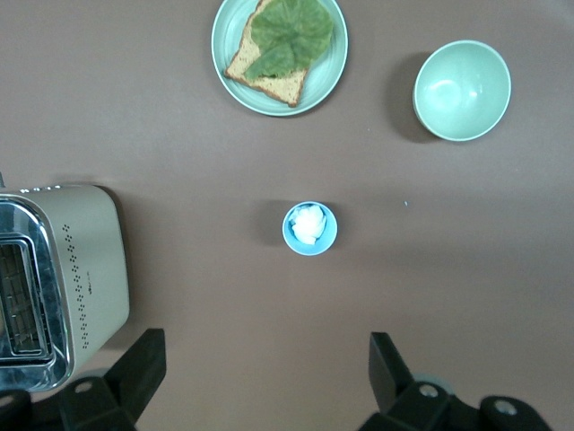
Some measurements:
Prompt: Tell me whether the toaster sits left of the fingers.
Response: yes

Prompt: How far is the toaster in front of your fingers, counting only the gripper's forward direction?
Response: 10.0 inches

